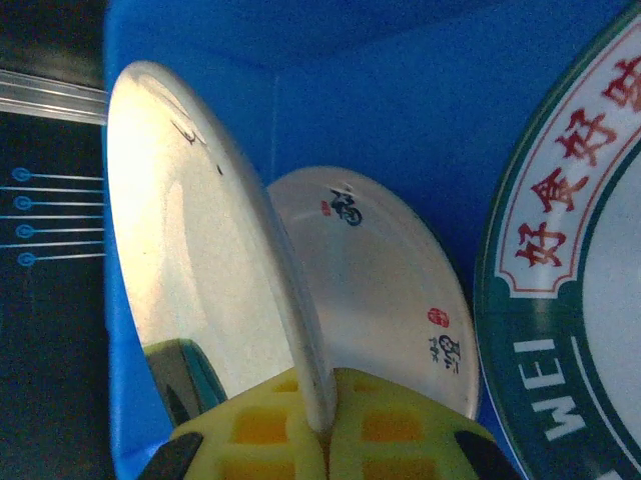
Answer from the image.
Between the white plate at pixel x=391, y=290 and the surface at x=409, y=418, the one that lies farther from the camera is the white plate at pixel x=391, y=290.
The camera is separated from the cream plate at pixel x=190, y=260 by 6.3 inches.
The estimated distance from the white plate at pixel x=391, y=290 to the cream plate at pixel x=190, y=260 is 3.4 inches.
